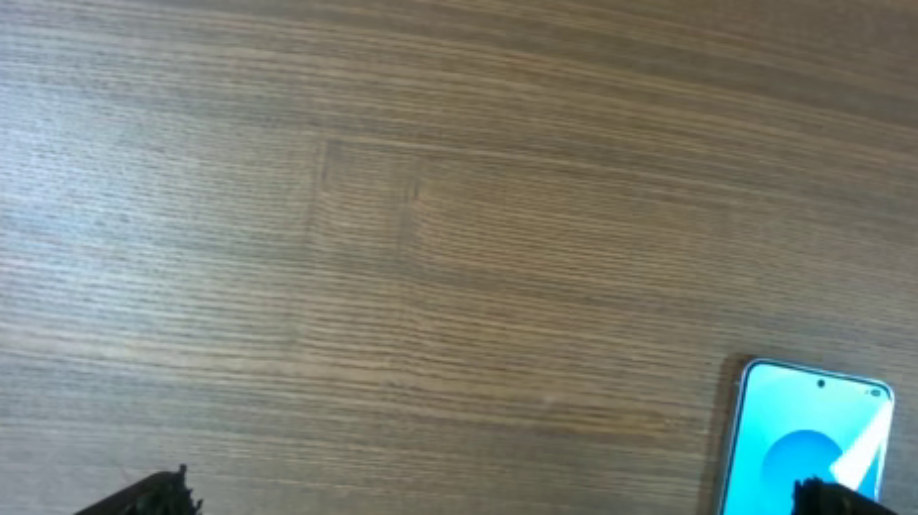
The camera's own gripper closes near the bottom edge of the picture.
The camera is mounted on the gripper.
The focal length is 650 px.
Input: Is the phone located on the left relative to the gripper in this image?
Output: No
